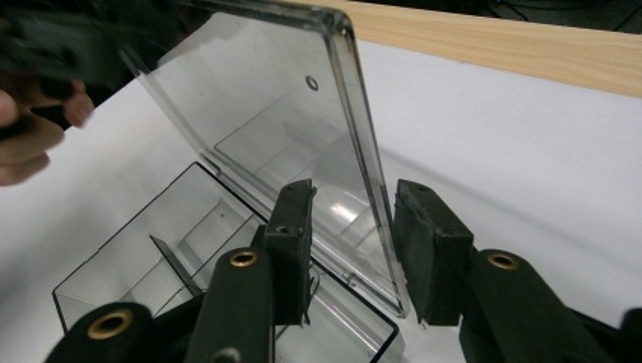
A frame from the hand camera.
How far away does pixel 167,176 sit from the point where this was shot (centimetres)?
Roughly 31.8 centimetres
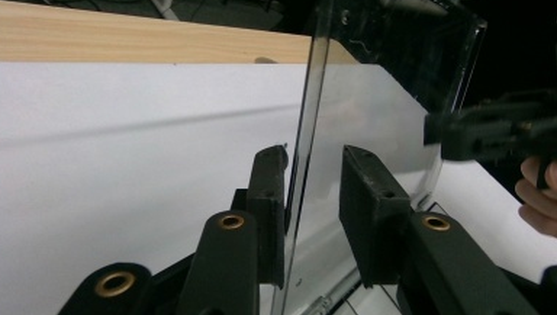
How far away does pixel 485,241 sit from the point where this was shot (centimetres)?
Roughly 33.0 centimetres
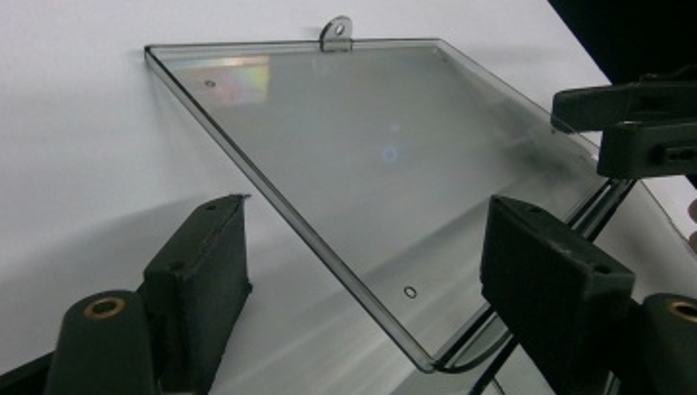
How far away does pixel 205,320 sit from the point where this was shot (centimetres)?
Roughly 6.9 centimetres
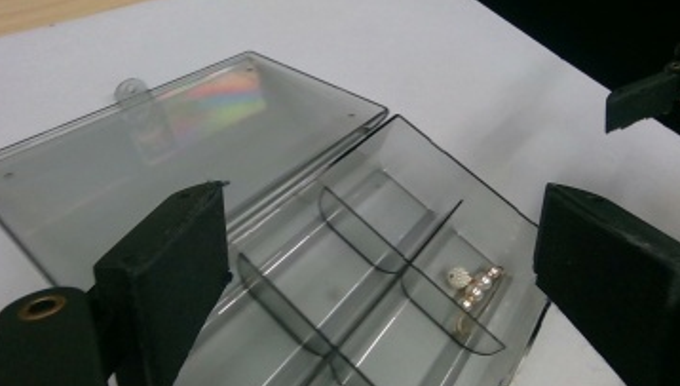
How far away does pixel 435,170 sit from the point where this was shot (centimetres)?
Roughly 24.2 centimetres
